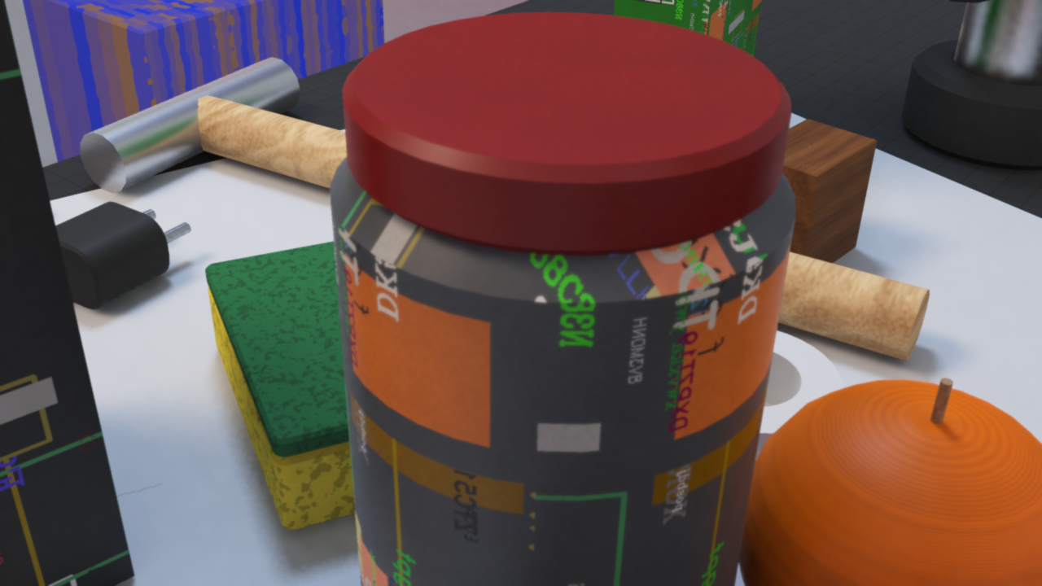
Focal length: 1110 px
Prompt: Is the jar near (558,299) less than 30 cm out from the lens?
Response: yes

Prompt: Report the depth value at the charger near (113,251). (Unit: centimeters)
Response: 38.3 cm

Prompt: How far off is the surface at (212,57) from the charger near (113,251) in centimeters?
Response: 126.4 cm

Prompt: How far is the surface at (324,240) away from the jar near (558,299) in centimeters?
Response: 28.5 cm

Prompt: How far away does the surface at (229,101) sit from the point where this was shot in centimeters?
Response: 49.2 cm

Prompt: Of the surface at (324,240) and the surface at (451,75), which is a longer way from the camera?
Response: the surface at (324,240)

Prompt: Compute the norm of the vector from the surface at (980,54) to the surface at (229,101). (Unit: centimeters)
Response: 34.0 cm

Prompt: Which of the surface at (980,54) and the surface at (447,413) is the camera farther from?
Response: the surface at (980,54)

